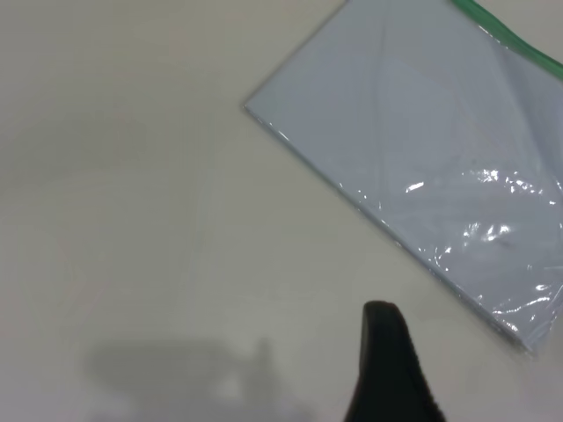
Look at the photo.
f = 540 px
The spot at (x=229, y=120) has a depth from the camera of 457 millimetres.
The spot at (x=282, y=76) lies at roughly 472 millimetres from the camera.
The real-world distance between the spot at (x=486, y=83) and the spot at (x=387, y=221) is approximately 165 millimetres.
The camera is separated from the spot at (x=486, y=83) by 494 millimetres.
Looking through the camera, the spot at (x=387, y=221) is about 452 millimetres away.
